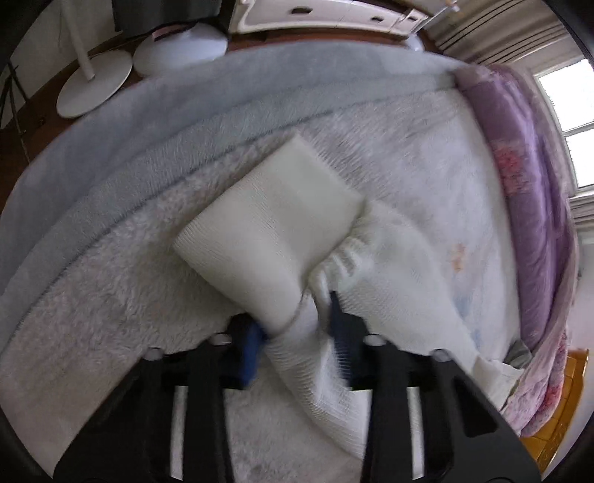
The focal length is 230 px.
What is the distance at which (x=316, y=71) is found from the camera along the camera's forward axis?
0.156 meters

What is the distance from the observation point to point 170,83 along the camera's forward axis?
0.364 ft

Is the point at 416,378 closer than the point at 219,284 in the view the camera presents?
Yes

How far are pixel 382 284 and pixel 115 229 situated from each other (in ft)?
0.572

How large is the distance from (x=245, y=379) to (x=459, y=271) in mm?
249

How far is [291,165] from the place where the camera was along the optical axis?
13.3 cm

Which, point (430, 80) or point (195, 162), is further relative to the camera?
point (430, 80)

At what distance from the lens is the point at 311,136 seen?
0.148 metres

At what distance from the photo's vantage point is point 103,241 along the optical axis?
0.339 feet

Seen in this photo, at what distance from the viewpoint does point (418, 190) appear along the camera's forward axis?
18.2 cm

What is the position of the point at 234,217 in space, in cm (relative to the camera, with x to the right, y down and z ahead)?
(-3.1, -1.1, 11.2)

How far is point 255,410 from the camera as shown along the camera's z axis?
12.6cm

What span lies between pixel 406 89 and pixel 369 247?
8.19 inches

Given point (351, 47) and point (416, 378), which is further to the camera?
point (351, 47)

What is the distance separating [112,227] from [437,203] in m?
0.271

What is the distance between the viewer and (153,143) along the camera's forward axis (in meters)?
0.115

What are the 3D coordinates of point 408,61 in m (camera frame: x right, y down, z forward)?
(0.160, -0.255, 0.220)

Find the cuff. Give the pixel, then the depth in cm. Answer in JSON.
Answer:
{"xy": [267, 230], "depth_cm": 11.7}
